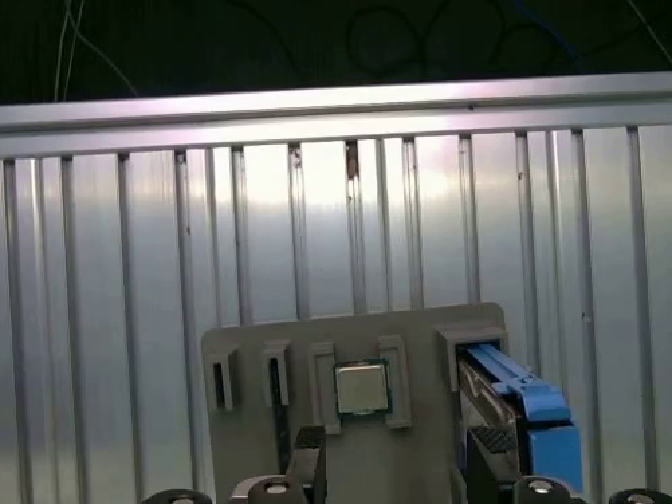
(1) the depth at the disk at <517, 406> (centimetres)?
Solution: 22.3 centimetres.
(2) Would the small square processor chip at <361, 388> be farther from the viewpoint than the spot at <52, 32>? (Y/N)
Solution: N.
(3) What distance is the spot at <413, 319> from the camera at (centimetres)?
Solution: 36.0 centimetres.
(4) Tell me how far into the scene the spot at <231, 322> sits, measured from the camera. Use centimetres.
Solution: 37.3 centimetres.
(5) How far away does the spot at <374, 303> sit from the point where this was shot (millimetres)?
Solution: 369 millimetres.
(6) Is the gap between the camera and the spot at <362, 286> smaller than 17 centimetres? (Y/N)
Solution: N.
